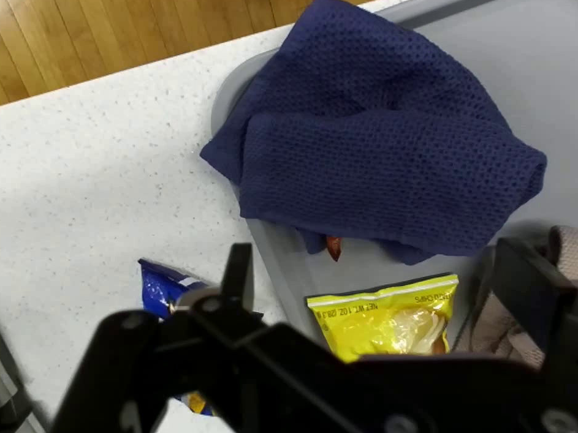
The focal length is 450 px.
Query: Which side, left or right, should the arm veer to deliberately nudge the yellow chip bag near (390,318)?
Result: right
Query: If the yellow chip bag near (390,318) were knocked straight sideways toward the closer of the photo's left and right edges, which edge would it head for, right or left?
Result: right
